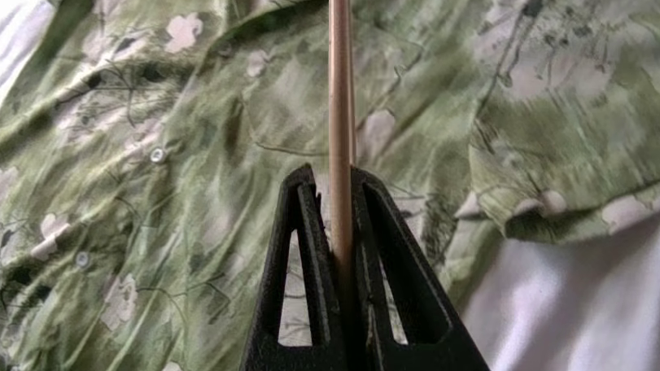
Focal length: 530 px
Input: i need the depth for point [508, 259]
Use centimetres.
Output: About 28.9 cm.
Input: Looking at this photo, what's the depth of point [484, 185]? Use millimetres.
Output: Somewhere near 287 mm.
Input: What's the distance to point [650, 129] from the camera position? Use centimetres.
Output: It's about 27.6 cm away.
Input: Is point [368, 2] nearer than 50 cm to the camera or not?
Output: yes
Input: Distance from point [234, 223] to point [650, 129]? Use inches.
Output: I'd say 10.0 in.
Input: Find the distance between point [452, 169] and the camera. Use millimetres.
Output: It's roughly 318 mm from the lens.
